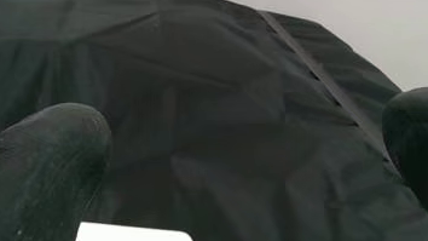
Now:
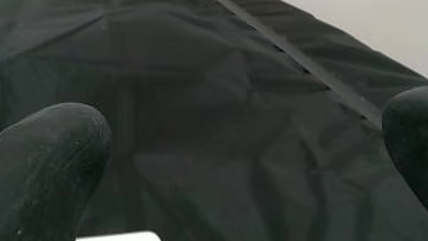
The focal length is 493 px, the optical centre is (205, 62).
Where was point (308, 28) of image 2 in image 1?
[346, 60]
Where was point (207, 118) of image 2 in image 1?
[241, 132]
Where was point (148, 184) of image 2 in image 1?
[181, 186]
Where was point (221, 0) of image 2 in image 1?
[265, 15]
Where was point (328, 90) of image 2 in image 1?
[356, 126]
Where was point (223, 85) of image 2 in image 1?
[258, 103]
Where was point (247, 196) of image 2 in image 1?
[269, 216]
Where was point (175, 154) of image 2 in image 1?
[209, 162]
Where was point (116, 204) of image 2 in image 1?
[152, 199]
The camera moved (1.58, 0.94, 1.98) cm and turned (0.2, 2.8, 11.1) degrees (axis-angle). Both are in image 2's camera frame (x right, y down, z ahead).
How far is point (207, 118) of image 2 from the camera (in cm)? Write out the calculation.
In image 1: (241, 132)
Lens distortion: small
Without the rotation = (241, 132) rotated by (-0.2, -2.8, -11.1) degrees = (230, 128)
Parallax in x = 230 - 207 = 23 px
Pixels from centre = 230 - 205 = 25 px
Depth = (focal length * move right - pixels from centre * move ahead) / parallax = (493 * 1.58 - 25 * 1.98) / 23 = (778.94 - 49.5) / 23 = 729.44 / 23 = 31.7 cm
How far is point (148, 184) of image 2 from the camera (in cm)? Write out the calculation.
In image 1: (181, 186)
Lens distortion: small
Without the rotation = (181, 186) rotated by (-0.2, -2.8, -11.1) degrees = (182, 193)
Parallax in x = 182 - 148 = 34 px
Pixels from centre = 182 - 205 = -23 px
Depth = (focal length * move right - pixels from centre * move ahead) / parallax = (493 * 1.58 - (-23) * 1.98) / 34 = (778.94 - (-45.54)) / 34 = 824.48 / 34 = 24.2 cm
